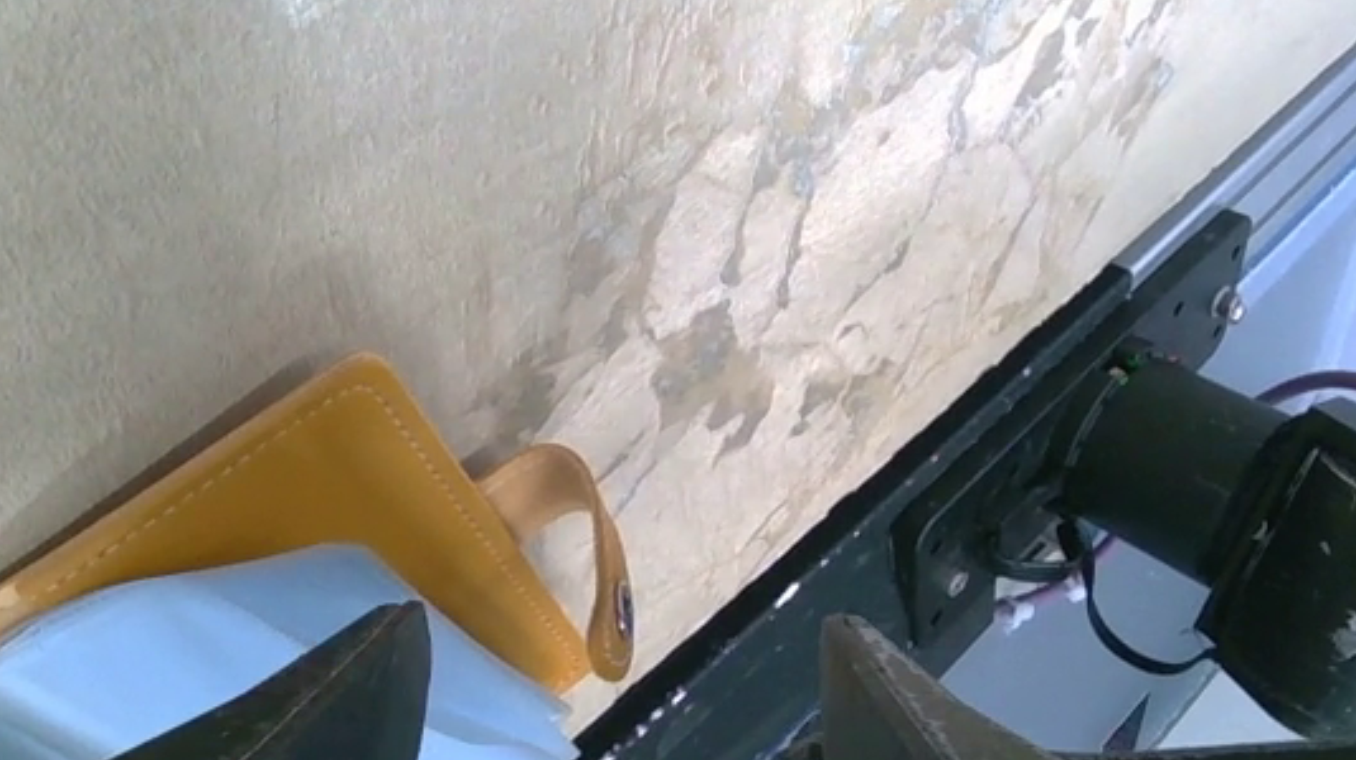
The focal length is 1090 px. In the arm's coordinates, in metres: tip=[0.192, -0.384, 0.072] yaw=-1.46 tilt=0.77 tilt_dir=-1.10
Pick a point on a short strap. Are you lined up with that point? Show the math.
Short strap: pixel (538, 487)
Spot straight below the gripper: (433, 483)
Error right in the image ≈ 0.023 m
Error up in the image ≈ -0.015 m
Image right, in the arm's axes = (cos(yaw), sin(yaw)) = (cos(-1.46), sin(-1.46)) = (0.111, -0.994)
Image up, in the arm's axes = (-sin(yaw), cos(yaw)) = (0.994, 0.111)
Move = error right × image right + error up × image up = 0.023 × (0.111, -0.994) + (-0.015) × (0.994, 0.111) = (-0.012, -0.025) m
Target = tip + move = (0.192, -0.384) + (-0.012, -0.025) = (0.180, -0.409) m
Distance to move = √((-0.012)² + (-0.025)²) = 0.028 m
Lined up (within 0.02 m)? 0.028 ≥ 0.02, so no
